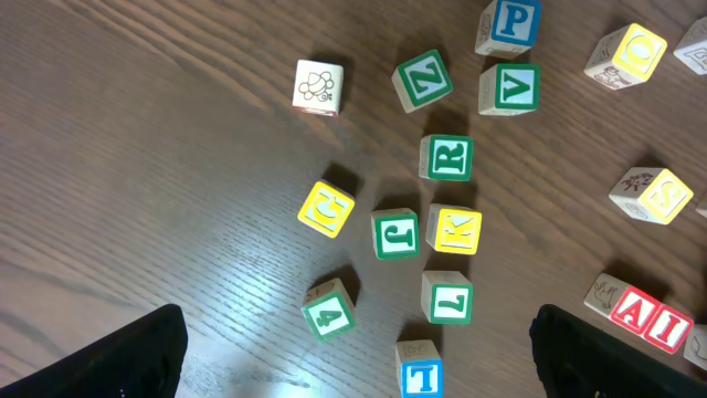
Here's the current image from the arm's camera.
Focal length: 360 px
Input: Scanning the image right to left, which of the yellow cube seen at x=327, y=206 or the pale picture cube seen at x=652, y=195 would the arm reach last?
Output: The yellow cube
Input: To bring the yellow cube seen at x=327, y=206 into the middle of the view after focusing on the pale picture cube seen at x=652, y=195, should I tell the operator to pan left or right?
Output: Left
